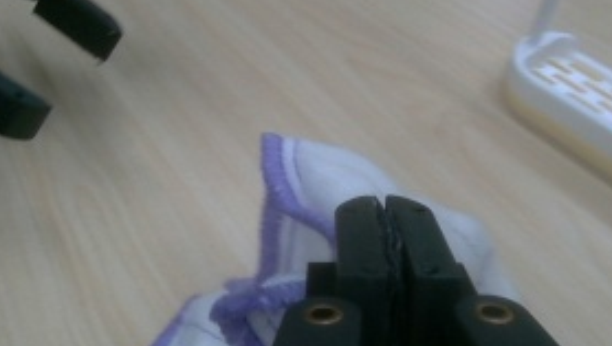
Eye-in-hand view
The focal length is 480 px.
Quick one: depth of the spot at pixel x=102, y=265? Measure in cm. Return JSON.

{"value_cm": 21.1}

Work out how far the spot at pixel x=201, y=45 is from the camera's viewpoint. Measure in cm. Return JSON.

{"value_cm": 31.6}

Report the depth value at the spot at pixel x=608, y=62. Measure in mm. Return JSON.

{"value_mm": 317}

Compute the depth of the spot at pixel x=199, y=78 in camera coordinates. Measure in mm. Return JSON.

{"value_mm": 295}

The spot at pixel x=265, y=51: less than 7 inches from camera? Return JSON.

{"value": false}

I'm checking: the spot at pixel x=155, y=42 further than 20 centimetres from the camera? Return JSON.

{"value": true}

